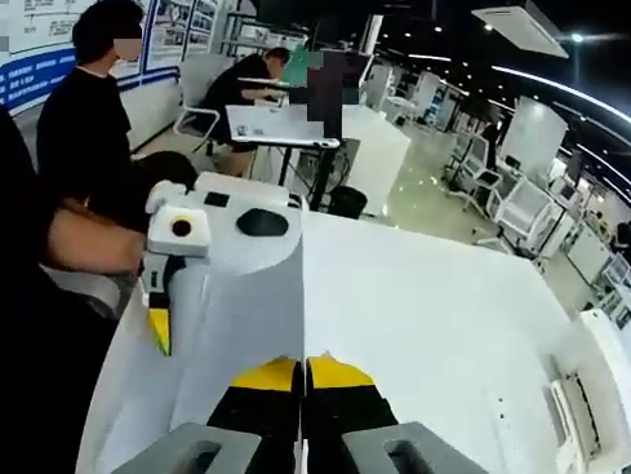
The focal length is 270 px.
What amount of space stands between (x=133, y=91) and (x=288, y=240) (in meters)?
2.39

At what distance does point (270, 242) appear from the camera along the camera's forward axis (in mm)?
510

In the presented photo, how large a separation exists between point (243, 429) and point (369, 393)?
4.4 cm

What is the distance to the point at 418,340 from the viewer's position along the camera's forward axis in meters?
0.41

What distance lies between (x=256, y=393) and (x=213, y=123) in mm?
1966

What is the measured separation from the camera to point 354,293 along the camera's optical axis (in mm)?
461

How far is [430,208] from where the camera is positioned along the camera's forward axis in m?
3.06

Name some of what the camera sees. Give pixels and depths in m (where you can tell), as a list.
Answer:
- printer (603, 394)
- paper (241, 310)
- white table (429, 310): 0.473 m

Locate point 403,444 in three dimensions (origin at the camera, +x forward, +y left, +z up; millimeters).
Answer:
(54, -24, -55)

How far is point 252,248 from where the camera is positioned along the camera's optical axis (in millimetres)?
481

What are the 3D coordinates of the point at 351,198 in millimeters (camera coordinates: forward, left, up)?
(1882, -254, 271)

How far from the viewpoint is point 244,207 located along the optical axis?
1.902 ft

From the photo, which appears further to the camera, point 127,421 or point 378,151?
point 378,151

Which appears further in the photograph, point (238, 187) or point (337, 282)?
point (238, 187)

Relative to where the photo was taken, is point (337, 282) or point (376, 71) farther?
point (376, 71)

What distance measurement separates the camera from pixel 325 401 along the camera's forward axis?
0.254 feet

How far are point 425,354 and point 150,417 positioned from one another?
40.2cm

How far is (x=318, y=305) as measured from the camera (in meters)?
0.42
